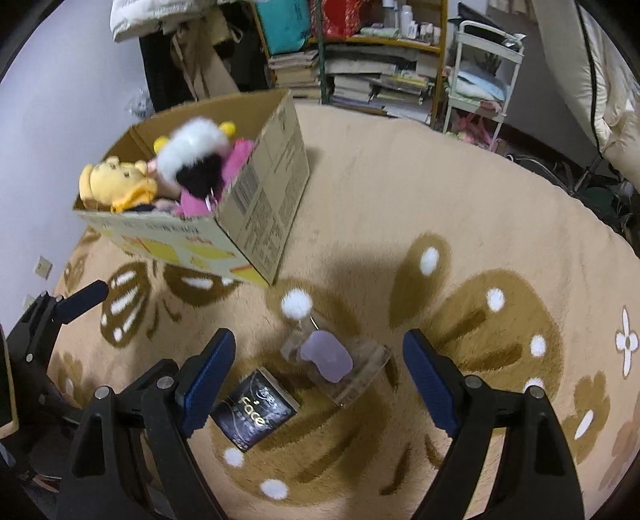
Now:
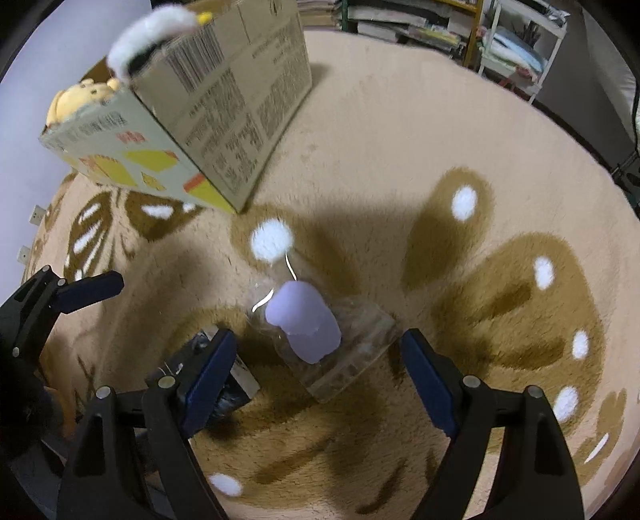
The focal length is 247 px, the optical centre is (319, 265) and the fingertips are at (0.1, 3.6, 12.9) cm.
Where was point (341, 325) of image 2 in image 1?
[351, 355]
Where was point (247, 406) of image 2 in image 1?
[291, 420]
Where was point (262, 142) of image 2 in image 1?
[282, 232]
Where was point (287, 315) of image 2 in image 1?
[314, 352]
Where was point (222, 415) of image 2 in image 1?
[272, 429]
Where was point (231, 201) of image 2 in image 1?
[266, 278]
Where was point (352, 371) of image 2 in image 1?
[362, 384]
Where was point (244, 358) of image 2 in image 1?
[285, 385]
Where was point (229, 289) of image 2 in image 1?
[270, 341]
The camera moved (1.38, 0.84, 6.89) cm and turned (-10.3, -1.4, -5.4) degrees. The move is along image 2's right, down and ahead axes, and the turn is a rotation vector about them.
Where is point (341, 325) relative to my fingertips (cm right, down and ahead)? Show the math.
In image 1: (351, 355)
Lens distortion: too large to triangulate
Depth ≈ 12.4 cm
Right of the camera = (x − centre x) × depth / focal length = (341 − 319) × 12.4 / 247 = 1.1 cm
Down from the camera = (y − centre y) × depth / focal length = (325 − 265) × 12.4 / 247 = 3.0 cm
Offset = (right, down, depth) − fingertips = (1.1, 3.0, 12.4) − (0.1, 3.6, 12.9) = (1.0, -0.6, -0.5) cm
Would the fingertips close on that exact spot? yes
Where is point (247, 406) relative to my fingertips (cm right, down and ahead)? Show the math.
In image 1: (291, 420)
Lens distortion: too large to triangulate
Depth ≈ 12.3 cm
Right of the camera ≈ -4.2 cm
Down from the camera ≈ 8.2 cm
Offset = (right, down, depth) − fingertips = (-4.2, 8.2, 12.3) − (0.1, 3.6, 12.9) = (-4.3, 4.6, -0.6) cm
Would the fingertips close on that exact spot? no
